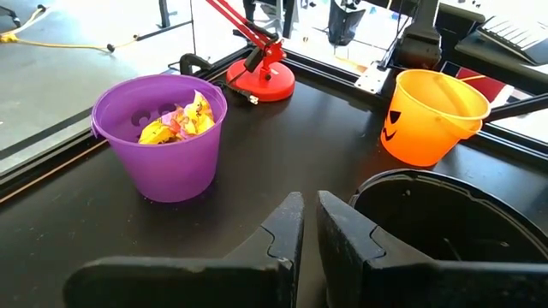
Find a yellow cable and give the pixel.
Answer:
(69, 44)

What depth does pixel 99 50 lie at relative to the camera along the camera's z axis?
2.330 meters

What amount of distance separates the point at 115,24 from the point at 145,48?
61.7 cm

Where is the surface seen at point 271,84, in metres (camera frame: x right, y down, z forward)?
(-0.011, -0.147, 0.563)

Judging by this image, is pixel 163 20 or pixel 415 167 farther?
pixel 163 20

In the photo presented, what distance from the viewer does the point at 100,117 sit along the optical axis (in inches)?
12.25

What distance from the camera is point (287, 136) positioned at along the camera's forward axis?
0.495 meters

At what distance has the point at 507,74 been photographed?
75.2 centimetres

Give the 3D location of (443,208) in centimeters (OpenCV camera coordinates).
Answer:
(16.6, 5.1, 27.4)

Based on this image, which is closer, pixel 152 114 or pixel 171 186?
pixel 171 186

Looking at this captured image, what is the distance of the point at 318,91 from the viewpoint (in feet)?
2.034

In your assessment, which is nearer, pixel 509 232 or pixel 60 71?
pixel 509 232

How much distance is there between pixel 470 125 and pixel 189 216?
41.4cm

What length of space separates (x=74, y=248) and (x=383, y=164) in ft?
1.477

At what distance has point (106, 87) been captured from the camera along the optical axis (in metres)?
1.979

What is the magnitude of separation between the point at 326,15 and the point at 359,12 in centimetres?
46.3

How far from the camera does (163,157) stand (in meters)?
0.291

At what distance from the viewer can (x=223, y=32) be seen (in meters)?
2.855
